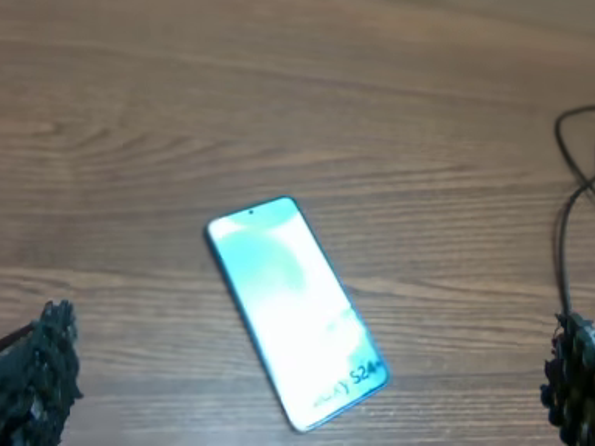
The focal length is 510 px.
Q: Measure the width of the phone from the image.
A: 74 millimetres
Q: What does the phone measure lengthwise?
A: 156 millimetres
